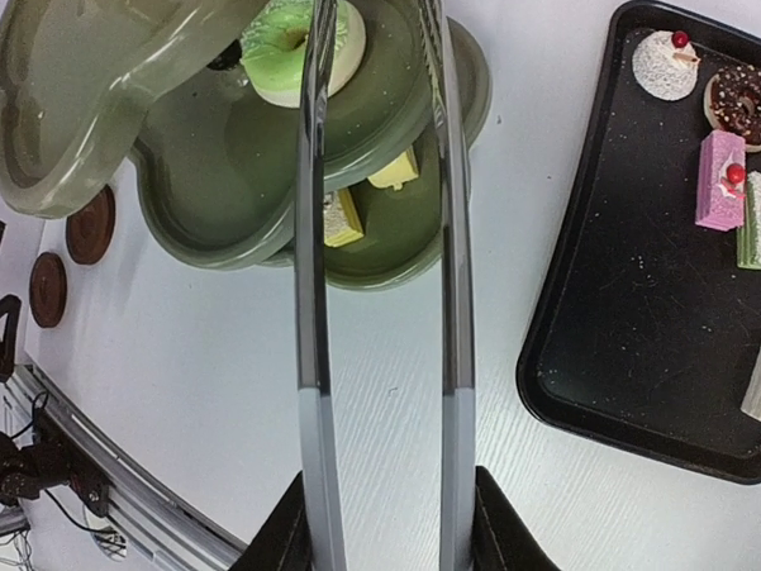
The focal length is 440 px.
When a scanner sweeps this picture from top to bottom, does it reach the pink cake later than the green doughnut?

yes

Leave the leftmost of the two items and take the other. Which one gets taken, the pink cake or the green doughnut?

the pink cake

Would a robot be mistaken if it reported that the pink cake appears right of the green doughnut in the camera image?

no

Sorting detections by x ascending, would the black tray @ column 642, row 343 come before or after an object sitting exactly at the image centre?

after

